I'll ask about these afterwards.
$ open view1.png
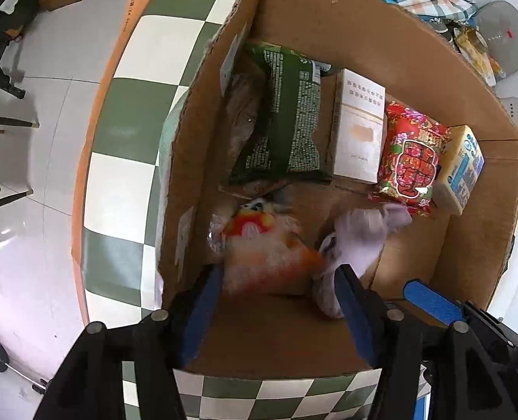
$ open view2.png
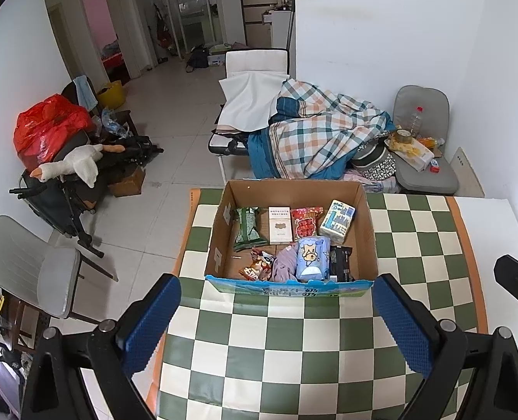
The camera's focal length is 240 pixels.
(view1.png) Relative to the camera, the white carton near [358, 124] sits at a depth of 0.191 m.
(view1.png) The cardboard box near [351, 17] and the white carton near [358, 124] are 0.100 m apart.
